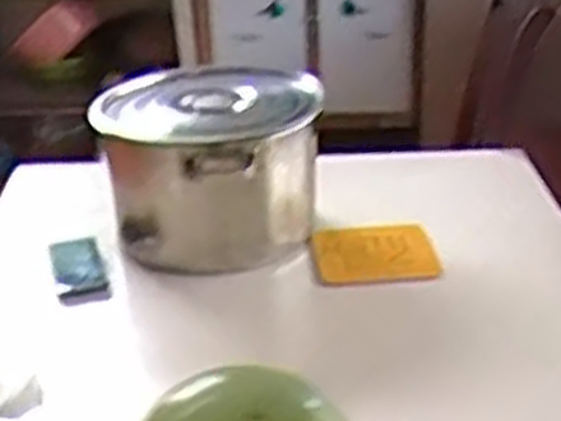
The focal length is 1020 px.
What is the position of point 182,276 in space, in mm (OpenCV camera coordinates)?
(-154, 104, 1640)

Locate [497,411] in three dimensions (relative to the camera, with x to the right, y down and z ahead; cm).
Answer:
(33.7, 31.2, 155.6)

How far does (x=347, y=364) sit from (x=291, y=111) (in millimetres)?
439

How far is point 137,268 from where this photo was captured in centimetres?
168.6

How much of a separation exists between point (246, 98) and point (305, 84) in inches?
4.46

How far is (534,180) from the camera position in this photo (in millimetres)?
1923

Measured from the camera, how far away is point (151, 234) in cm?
168.6

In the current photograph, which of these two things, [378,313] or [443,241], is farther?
[443,241]

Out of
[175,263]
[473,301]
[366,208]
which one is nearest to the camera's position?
[473,301]

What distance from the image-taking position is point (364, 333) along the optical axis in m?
1.62

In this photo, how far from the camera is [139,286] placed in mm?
1651

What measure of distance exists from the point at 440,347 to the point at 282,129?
0.44 metres

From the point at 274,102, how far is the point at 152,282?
378 mm

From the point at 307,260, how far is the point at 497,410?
40.0 centimetres

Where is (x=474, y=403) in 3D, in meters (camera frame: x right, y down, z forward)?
(0.304, 0.303, 1.575)

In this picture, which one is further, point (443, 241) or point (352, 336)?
point (443, 241)

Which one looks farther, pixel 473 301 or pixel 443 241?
pixel 443 241

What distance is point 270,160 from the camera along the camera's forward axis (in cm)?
167.4

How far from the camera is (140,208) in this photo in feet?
5.49

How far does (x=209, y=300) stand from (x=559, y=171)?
1.16 meters

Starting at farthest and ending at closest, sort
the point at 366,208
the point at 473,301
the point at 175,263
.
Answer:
the point at 366,208 → the point at 175,263 → the point at 473,301

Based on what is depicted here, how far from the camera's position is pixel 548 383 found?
4.883 ft

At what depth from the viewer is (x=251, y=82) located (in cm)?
175.4
